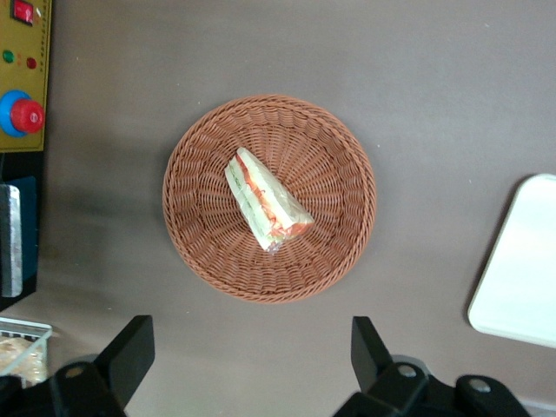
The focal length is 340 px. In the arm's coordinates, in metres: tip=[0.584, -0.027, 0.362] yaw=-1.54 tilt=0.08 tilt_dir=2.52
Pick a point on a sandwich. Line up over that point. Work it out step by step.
Sandwich: at (265, 201)
Spot straight below the gripper: (278, 210)
Gap right in the image ≈ -0.016 m
Gap up in the image ≈ 0.009 m
Image right, in the arm's axes = (cos(yaw), sin(yaw)) = (cos(-1.54), sin(-1.54)) = (0.031, -1.000)
Image up, in the arm's axes = (-sin(yaw), cos(yaw)) = (1.000, 0.031)
Move = gap right · image right + gap up · image up = -0.016 · (0.031, -1.000) + 0.009 · (1.000, 0.031) = (0.009, 0.016) m
New position = tip + move = (0.584, -0.027) + (0.009, 0.016) = (0.593, -0.011) m
Length of the move = √(0.009² + 0.016²) = 0.018 m
Already lined up (within 0.02 m)? 0.018 < 0.02, so yes
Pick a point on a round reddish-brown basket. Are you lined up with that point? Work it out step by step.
Round reddish-brown basket: at (334, 168)
Spot straight below the gripper: (278, 210)
Gap right in the image ≈ 0.079 m
Gap up in the image ≈ 0.040 m
Image right, in the arm's axes = (cos(yaw), sin(yaw)) = (cos(-1.54), sin(-1.54)) = (0.031, -1.000)
Image up, in the arm's axes = (-sin(yaw), cos(yaw)) = (1.000, 0.031)
Move = gap right · image right + gap up · image up = 0.079 · (0.031, -1.000) + 0.040 · (1.000, 0.031) = (0.042, -0.078) m
New position = tip + move = (0.584, -0.027) + (0.042, -0.078) = (0.626, -0.105) m
Length of the move = √(0.042² + (-0.078)²) = 0.089 m
Lined up (within 0.02 m)? 0.089 ≥ 0.02, so no
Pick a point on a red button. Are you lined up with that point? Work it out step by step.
Red button: at (28, 115)
Spot straight below the gripper: (278, 210)
Gap right in the image ≈ -0.320 m
Gap up in the image ≈ 0.116 m
Image right, in the arm's axes = (cos(yaw), sin(yaw)) = (cos(-1.54), sin(-1.54)) = (0.031, -1.000)
Image up, in the arm's axes = (-sin(yaw), cos(yaw)) = (1.000, 0.031)
Move = gap right · image right + gap up · image up = -0.320 · (0.031, -1.000) + 0.116 · (1.000, 0.031) = (0.106, 0.324) m
New position = tip + move = (0.584, -0.027) + (0.106, 0.324) = (0.690, 0.297) m
Length of the move = √(0.106² + 0.324²) = 0.341 m
Lined up (within 0.02 m)? 0.341 ≥ 0.02, so no
